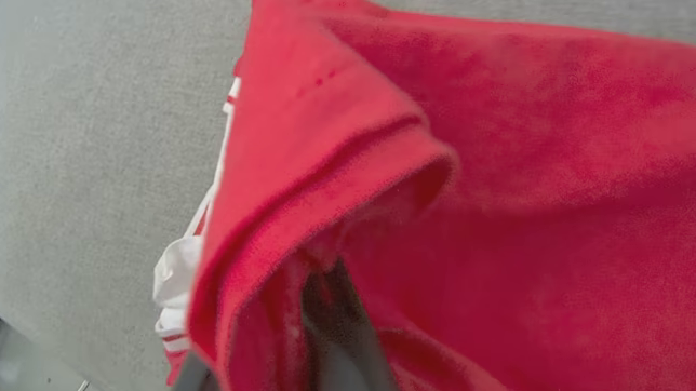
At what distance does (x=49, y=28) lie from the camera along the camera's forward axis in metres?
0.459

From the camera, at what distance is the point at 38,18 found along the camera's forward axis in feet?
1.591

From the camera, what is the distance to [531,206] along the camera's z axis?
17.6 centimetres

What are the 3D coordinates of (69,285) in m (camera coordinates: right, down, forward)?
(-0.188, 0.061, 0.334)

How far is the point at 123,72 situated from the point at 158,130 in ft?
0.238

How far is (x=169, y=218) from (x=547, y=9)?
207 millimetres

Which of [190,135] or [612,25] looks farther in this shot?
[190,135]

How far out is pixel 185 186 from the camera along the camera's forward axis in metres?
0.283

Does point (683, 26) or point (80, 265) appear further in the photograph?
point (80, 265)

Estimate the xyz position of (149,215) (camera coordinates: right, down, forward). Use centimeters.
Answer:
(-11.6, 1.1, 29.5)

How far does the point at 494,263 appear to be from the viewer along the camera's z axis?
17.5 cm

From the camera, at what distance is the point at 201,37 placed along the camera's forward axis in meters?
0.308

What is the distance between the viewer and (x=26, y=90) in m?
0.445

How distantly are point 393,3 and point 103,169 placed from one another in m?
0.215

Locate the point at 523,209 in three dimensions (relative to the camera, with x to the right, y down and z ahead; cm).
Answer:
(5.5, 0.4, 17.6)

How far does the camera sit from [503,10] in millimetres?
209

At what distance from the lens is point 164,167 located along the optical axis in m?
0.296

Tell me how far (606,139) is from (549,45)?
0.113 ft

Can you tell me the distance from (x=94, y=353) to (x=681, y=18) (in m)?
0.333

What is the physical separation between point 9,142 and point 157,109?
21.7cm
